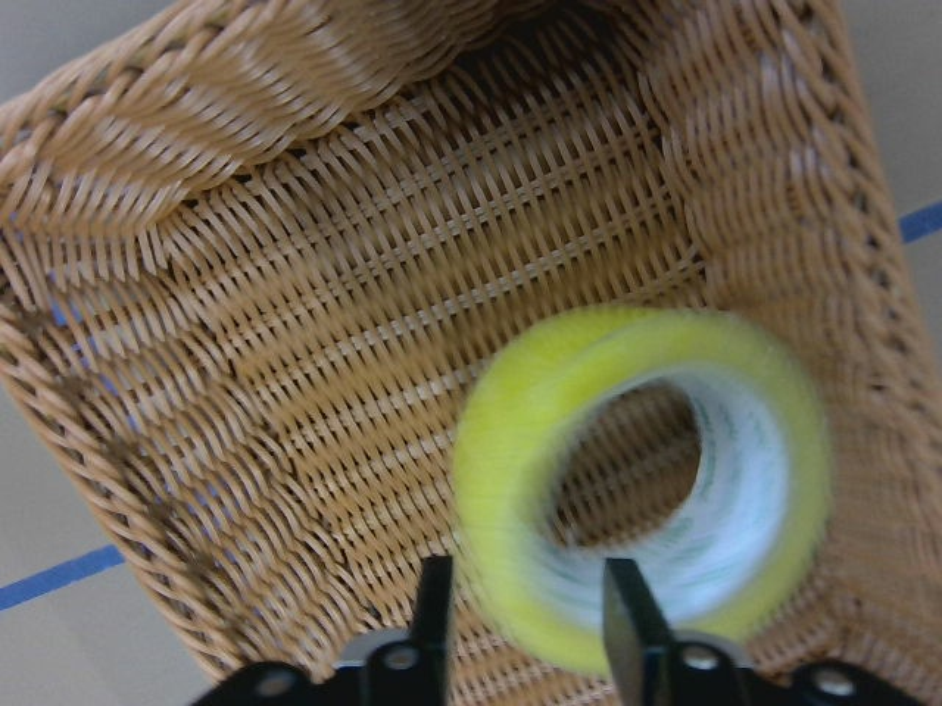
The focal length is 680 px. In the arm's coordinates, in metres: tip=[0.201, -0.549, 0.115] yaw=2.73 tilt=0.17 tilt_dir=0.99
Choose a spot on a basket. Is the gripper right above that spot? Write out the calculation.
Basket: pixel (286, 214)
Where the gripper would land: (518, 482)
Offset right in the picture ≈ -0.081 m
Offset up in the picture ≈ 0.083 m
Picture right, in the arm's axes = (cos(yaw), sin(yaw)) = (cos(2.73), sin(2.73)) = (-0.916, 0.400)
Picture up, in the arm's axes = (-sin(yaw), cos(yaw)) = (-0.400, -0.916)
Move = offset right · picture right + offset up · picture up = -0.081 · (-0.916, 0.400) + 0.083 · (-0.400, -0.916) = (0.041, -0.108) m
Target = tip + move = (0.201, -0.549) + (0.041, -0.108) = (0.242, -0.657) m
Distance to move = √(0.041² + (-0.108)²) = 0.116 m
Lined up (within 0.02 m)? 0.116 ≥ 0.02, so no
